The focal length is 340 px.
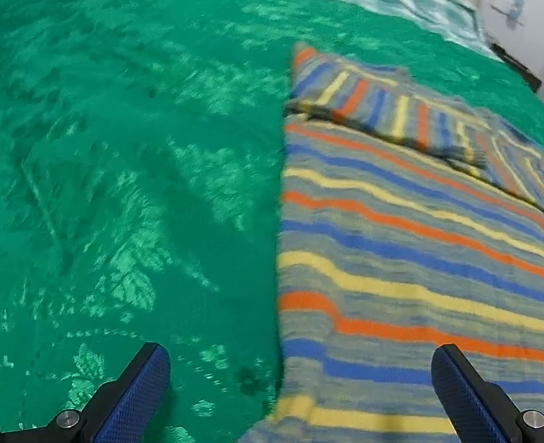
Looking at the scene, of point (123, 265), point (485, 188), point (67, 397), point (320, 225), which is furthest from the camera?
point (485, 188)

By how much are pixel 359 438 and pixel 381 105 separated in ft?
1.088

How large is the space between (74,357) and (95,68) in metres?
0.306

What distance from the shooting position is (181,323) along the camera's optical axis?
150 millimetres

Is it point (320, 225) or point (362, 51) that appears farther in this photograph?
point (362, 51)

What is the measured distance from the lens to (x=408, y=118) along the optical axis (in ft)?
1.136

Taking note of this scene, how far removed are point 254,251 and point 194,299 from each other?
0.046m

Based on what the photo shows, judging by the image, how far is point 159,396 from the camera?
0.101m

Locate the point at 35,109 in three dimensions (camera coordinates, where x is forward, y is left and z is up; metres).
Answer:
(0.246, 0.220, 0.108)

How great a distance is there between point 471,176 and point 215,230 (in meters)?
0.258

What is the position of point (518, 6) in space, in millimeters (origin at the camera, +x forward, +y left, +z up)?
(1292, -1387, 1318)

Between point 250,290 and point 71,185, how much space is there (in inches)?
5.35

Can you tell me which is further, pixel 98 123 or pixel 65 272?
pixel 98 123

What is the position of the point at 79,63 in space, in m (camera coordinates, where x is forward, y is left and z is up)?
(0.312, 0.220, 0.182)

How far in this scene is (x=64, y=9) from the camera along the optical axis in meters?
0.482

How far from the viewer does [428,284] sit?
0.191 meters

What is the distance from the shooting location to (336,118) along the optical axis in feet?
0.997

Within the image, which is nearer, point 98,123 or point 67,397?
point 67,397

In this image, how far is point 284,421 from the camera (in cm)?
11.6

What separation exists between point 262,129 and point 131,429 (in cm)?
24.2

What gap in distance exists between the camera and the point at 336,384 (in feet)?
0.463

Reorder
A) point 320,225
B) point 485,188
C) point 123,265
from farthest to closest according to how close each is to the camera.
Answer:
point 485,188
point 320,225
point 123,265

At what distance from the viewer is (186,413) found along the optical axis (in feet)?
0.398
